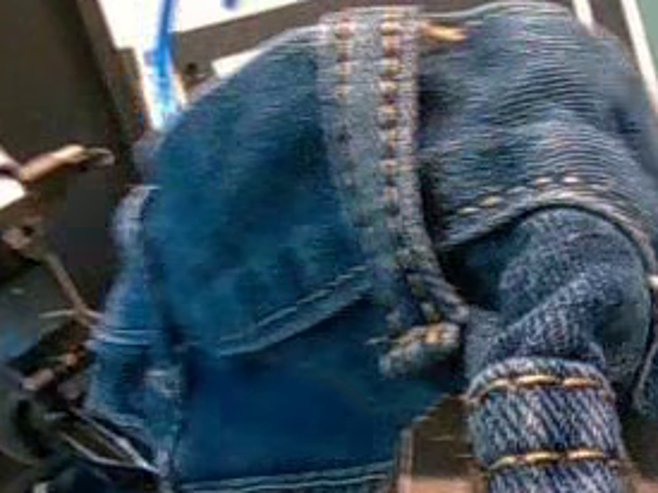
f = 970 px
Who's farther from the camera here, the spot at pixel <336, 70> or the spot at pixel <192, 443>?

the spot at pixel <192, 443>

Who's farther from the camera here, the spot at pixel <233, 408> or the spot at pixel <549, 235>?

the spot at pixel <233, 408>

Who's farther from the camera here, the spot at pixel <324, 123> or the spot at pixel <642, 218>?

the spot at pixel <324, 123>

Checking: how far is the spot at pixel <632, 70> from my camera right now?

roughly 0.163 m

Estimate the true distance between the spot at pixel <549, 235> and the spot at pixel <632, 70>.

roughly 0.043 m

